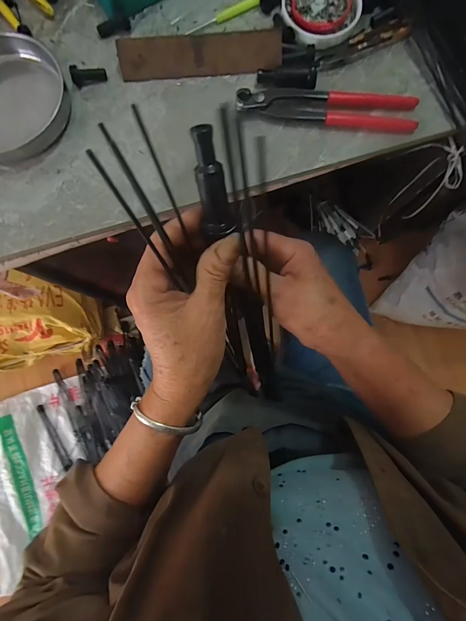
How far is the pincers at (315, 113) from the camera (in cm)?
33.8
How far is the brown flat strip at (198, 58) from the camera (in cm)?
34.0
